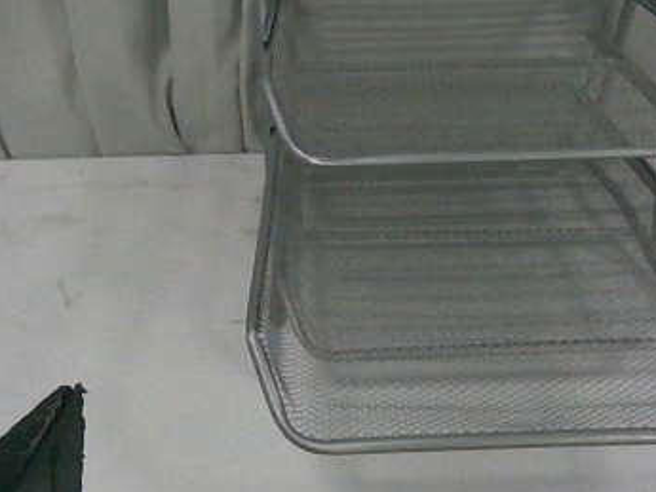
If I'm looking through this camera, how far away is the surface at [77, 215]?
65.8 cm
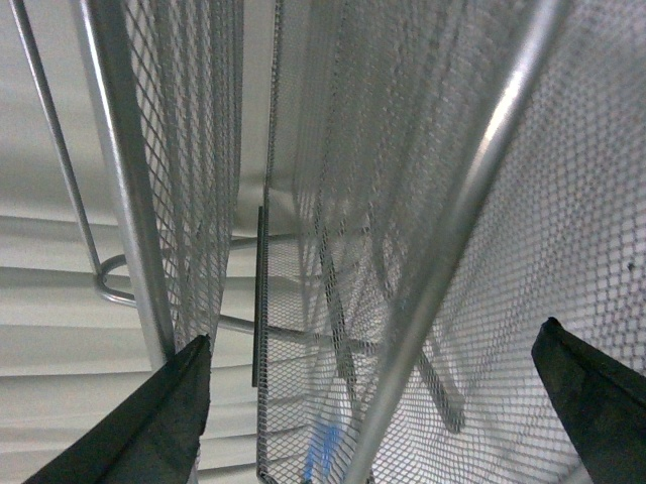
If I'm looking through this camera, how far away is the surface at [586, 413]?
8.3 cm
